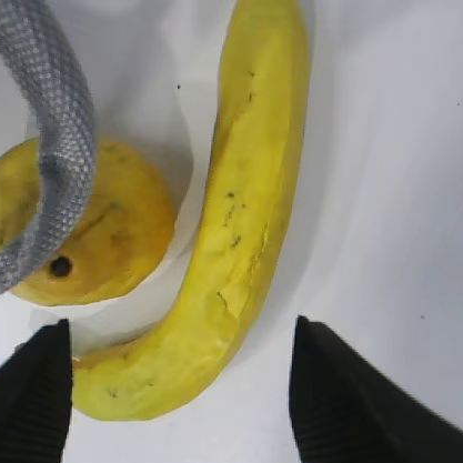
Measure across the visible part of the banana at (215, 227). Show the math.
True size: about 17.1 cm
Opposite edges: (130, 418), (305, 29)
Size in pixels = sqrt((305 - 130)^2 + (418 - 29)^2) = 427 px
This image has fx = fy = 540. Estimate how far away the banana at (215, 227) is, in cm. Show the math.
Depth = focal length * true size / size in pixels = 540 * 17.1 / 427 = 21.6 cm
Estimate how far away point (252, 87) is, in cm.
19.9
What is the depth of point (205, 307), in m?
0.21
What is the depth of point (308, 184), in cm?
23.2
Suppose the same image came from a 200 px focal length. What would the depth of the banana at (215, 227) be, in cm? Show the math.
Depth = focal length * true size / size in pixels = 200 * 17.1 / 427 = 8.0 cm
